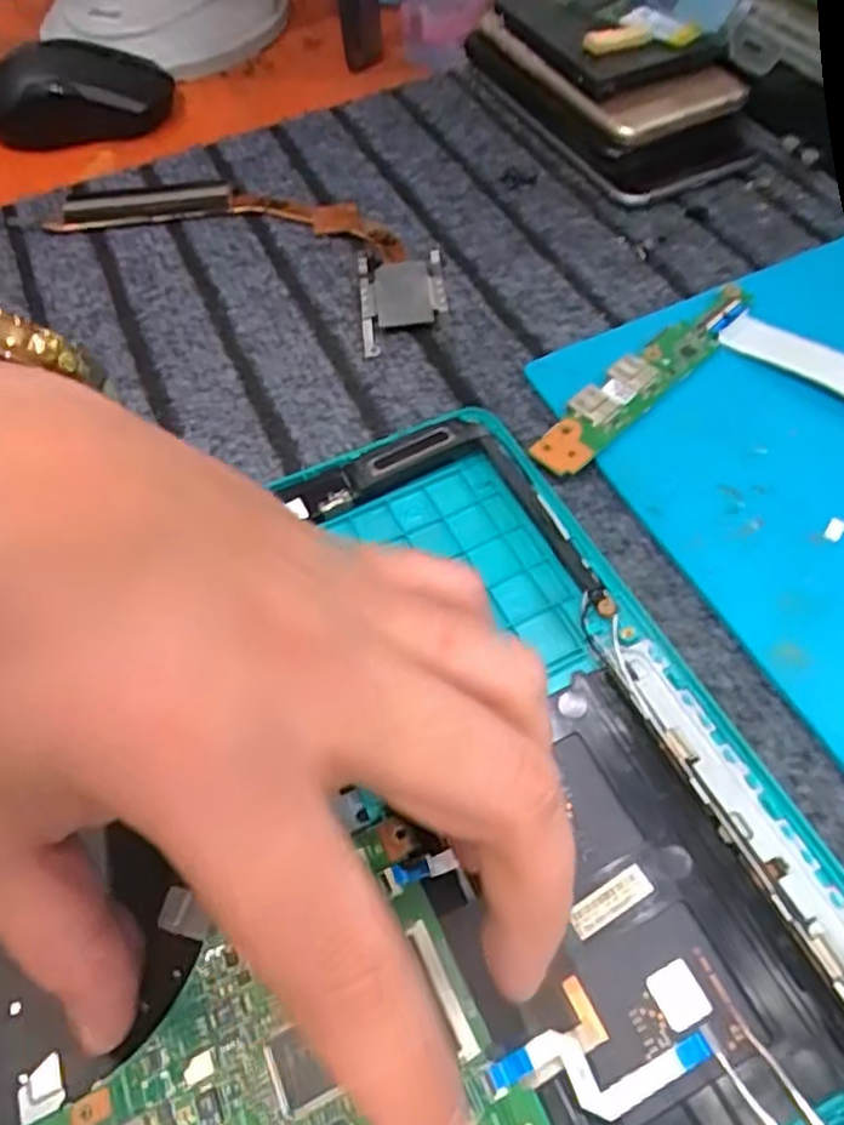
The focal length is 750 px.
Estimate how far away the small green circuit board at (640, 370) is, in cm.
27.6
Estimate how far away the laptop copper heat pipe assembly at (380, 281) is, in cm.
34.4
